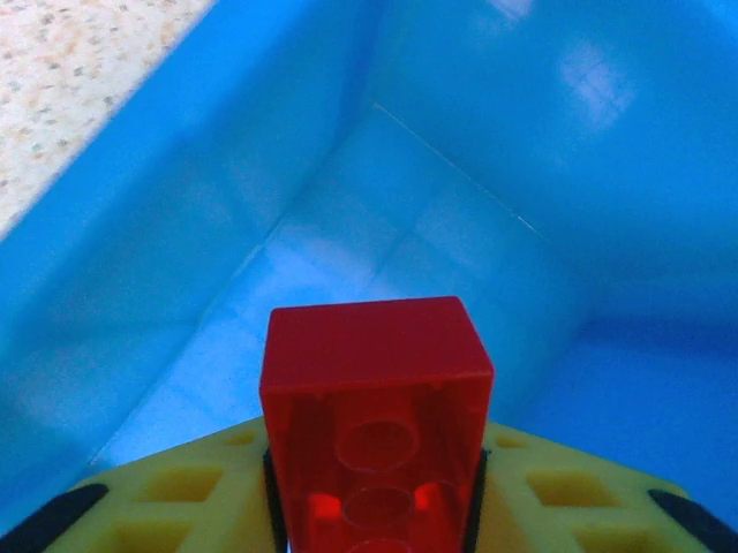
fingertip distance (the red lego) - 4cm
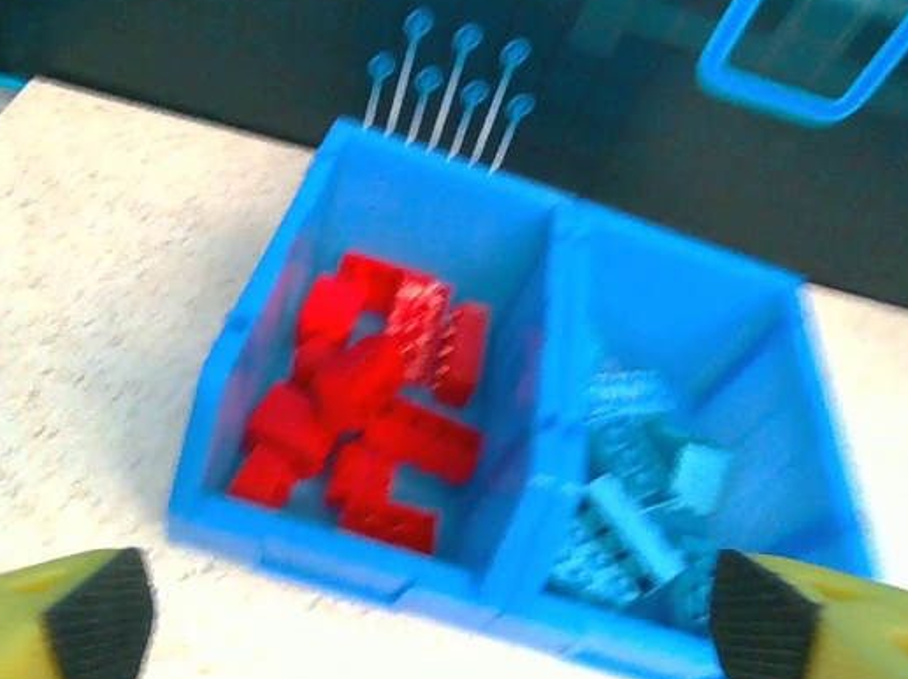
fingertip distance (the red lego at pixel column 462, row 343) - 33cm
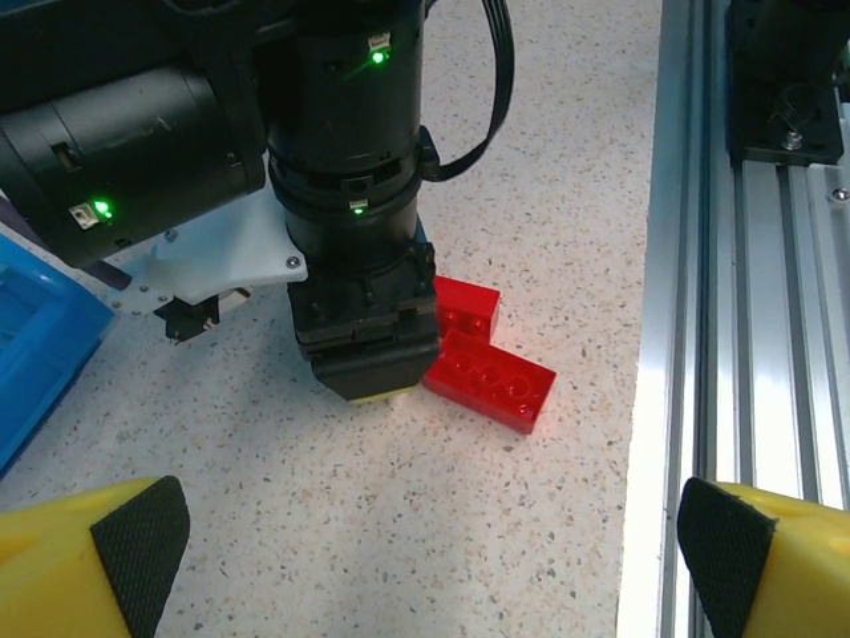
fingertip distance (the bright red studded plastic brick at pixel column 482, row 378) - 19cm
